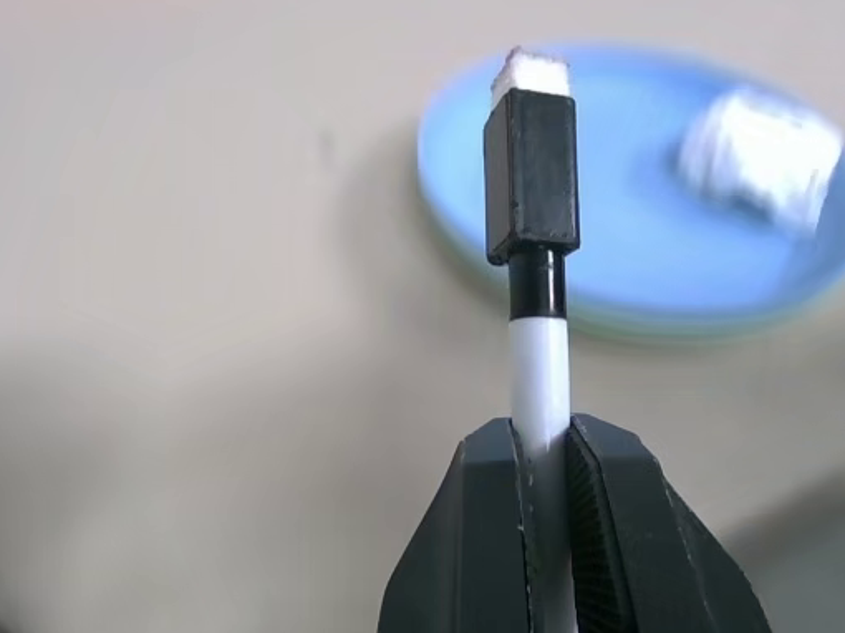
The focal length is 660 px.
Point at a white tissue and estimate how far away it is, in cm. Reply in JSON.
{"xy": [758, 149], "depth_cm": 27.5}
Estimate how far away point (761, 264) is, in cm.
26.9
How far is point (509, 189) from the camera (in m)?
0.107
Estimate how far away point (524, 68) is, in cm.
11.2
